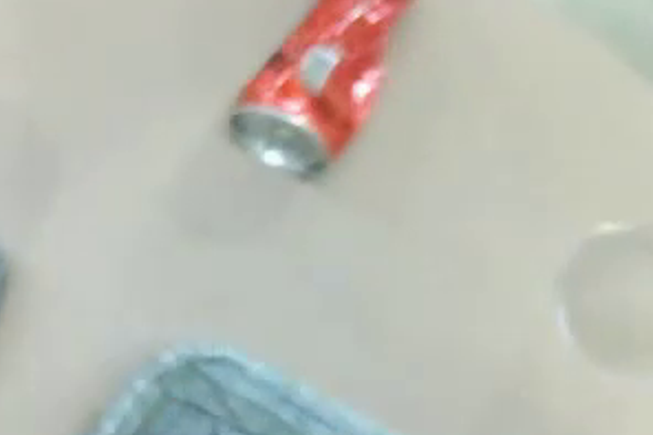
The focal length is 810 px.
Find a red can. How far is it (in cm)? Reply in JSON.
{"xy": [303, 107], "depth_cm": 34.3}
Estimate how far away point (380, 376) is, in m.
0.376
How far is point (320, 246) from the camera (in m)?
0.383
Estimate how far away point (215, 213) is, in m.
0.378
